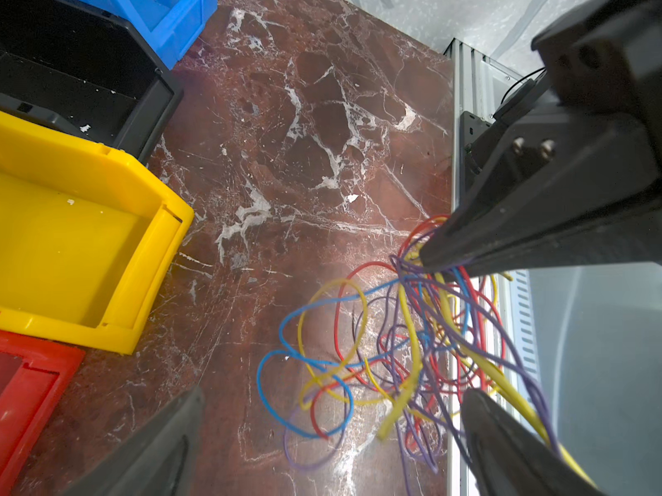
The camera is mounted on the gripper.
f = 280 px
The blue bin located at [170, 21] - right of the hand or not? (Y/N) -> N
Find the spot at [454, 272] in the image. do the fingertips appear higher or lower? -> Lower
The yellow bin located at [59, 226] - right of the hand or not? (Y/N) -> N
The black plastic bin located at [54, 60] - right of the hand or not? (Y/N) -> N
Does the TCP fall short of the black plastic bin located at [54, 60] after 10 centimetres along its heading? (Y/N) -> Y
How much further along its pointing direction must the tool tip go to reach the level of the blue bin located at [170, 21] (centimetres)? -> Roughly 29.8 centimetres
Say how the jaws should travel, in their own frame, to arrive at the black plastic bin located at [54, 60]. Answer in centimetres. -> Left 27.8 centimetres; up 11.8 centimetres; forward 26.8 centimetres
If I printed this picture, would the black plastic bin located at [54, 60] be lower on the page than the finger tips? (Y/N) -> N
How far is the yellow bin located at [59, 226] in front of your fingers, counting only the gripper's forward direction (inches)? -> Roughly 6.2 inches
